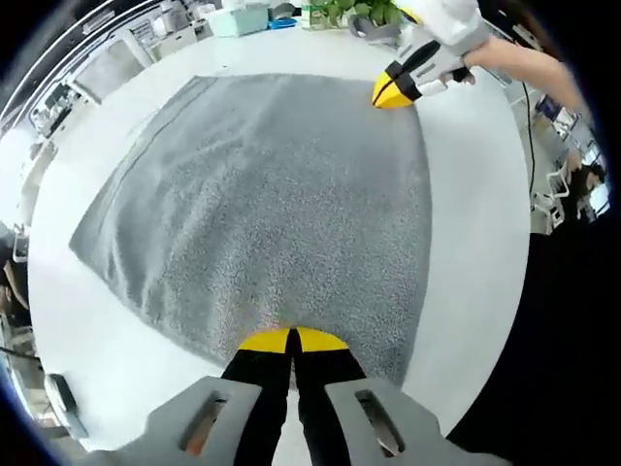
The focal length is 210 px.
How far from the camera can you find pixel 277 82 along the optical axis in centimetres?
23.6

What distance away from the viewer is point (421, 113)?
0.686ft

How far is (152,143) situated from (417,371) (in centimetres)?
37.0

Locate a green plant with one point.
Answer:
(359, 9)

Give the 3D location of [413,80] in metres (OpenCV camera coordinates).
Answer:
(0.119, -0.163, 0.144)

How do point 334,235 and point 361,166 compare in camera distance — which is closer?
point 334,235

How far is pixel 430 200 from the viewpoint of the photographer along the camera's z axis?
6.08 inches

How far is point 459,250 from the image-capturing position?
138 millimetres

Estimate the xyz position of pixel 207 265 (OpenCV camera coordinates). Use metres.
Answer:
(-0.065, 0.021, 0.132)

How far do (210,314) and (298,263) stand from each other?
68 millimetres

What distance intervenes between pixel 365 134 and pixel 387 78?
92mm

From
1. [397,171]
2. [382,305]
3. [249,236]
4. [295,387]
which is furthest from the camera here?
[397,171]

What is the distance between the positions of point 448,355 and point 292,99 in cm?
30.5

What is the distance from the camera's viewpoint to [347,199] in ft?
0.508

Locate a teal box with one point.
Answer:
[238,19]

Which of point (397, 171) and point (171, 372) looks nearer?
point (171, 372)

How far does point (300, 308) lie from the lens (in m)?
0.122

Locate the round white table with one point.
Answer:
(475,291)

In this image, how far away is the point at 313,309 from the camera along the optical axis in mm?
122

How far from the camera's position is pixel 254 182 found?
6.38 inches

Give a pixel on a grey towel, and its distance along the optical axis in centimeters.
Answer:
(280, 203), 15.4 centimeters
